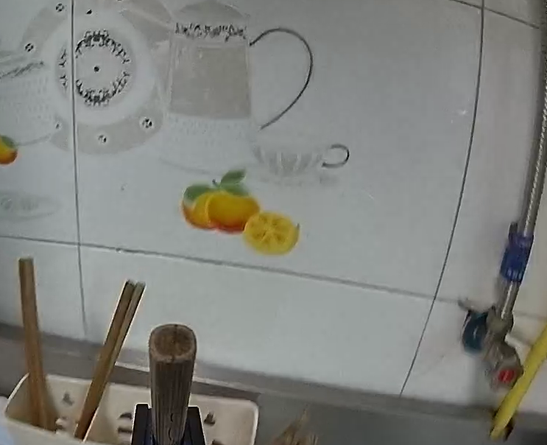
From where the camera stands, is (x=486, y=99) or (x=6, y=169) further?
(x=6, y=169)

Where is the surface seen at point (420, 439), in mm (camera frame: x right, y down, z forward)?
(160, 207, 408)

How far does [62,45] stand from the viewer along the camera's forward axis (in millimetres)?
340

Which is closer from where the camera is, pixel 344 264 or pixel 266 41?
pixel 266 41

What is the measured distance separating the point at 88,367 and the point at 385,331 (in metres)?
0.293

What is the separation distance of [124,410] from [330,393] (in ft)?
0.645

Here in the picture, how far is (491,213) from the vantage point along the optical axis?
0.362m

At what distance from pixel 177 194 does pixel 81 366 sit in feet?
0.667

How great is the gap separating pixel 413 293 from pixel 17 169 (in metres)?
0.381

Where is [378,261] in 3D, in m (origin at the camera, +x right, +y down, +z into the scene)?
(0.091, 0.030, 0.384)

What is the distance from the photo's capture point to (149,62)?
0.344 metres

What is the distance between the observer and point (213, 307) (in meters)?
0.410

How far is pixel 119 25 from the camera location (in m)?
0.334

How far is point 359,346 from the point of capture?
41.1cm

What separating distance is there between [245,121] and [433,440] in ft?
1.159

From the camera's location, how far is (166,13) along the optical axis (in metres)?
0.331

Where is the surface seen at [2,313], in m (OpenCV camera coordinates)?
(-0.299, 0.095, 0.432)

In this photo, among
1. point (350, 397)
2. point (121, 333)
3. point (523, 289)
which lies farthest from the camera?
point (350, 397)

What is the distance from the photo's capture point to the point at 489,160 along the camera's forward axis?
34.9 centimetres

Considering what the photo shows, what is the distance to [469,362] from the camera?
0.406 meters

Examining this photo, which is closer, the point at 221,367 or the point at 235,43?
the point at 235,43

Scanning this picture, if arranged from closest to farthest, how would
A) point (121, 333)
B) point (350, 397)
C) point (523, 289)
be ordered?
point (121, 333)
point (523, 289)
point (350, 397)

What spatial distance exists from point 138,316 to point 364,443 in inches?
10.29
